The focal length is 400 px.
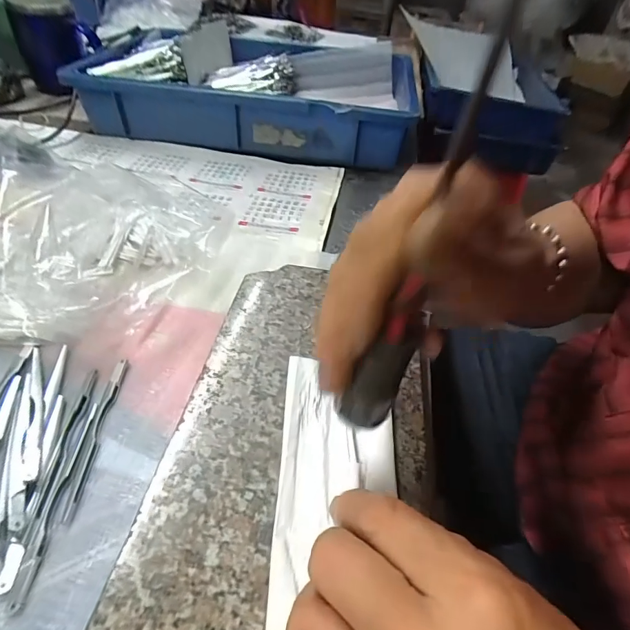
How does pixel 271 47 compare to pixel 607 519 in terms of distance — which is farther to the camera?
pixel 271 47

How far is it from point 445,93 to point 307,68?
0.301 meters

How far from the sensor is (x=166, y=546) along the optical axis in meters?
0.171

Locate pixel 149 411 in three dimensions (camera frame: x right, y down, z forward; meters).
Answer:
(-0.103, 0.060, 0.248)

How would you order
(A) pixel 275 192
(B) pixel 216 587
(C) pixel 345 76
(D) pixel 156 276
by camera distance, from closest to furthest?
(B) pixel 216 587
(D) pixel 156 276
(A) pixel 275 192
(C) pixel 345 76

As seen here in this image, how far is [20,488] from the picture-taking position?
0.664 ft

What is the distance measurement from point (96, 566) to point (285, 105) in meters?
0.461

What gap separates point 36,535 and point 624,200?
392 mm

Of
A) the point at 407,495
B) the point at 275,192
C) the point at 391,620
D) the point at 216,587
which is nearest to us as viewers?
the point at 391,620

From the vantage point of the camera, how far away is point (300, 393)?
8.70 inches

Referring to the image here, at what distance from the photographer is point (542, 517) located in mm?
323

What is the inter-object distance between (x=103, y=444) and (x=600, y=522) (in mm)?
316

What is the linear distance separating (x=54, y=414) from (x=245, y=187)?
0.315 metres

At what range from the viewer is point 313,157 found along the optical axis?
51.6 cm

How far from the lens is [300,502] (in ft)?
0.619

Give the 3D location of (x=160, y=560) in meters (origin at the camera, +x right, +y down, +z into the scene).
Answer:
(-0.065, 0.104, 0.167)

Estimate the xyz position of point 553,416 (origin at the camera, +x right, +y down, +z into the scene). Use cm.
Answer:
(19.7, 8.4, 32.8)

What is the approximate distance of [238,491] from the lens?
18.9 cm

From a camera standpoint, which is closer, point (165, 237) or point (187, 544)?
point (187, 544)

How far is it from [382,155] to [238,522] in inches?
17.65

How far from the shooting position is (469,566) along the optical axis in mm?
120

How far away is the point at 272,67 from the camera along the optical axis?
20.94 inches

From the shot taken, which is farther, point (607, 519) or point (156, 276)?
point (156, 276)
